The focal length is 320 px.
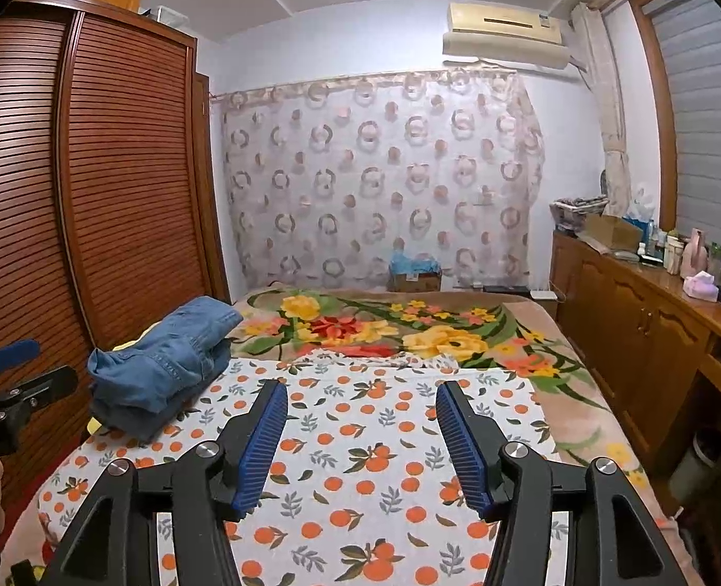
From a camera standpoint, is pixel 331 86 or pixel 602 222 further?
pixel 331 86

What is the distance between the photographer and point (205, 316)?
53.4 centimetres

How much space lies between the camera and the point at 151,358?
40.4 cm

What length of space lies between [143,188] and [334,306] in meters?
0.934

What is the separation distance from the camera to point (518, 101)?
1.720 meters

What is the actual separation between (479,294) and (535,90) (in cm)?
155.7

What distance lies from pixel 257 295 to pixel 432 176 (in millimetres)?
1317

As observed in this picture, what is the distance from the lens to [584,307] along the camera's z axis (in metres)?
1.564

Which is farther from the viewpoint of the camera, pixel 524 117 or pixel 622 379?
pixel 524 117

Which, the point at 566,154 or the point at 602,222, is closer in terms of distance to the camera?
the point at 602,222

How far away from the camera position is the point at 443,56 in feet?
5.611

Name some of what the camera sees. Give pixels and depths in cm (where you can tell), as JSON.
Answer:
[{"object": "wooden cabinet", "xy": [651, 315]}, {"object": "sheet", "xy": [364, 472]}, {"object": "jeans", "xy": [166, 362], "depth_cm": 40.5}]

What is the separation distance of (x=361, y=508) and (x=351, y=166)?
81.62 inches

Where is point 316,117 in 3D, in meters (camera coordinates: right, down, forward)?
(-0.300, -1.188, 1.974)

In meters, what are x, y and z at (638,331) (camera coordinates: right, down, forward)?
(1.240, 0.160, 1.051)

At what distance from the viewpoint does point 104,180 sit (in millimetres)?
757

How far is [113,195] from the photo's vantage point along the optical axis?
80.7cm

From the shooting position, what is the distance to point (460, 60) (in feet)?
5.575
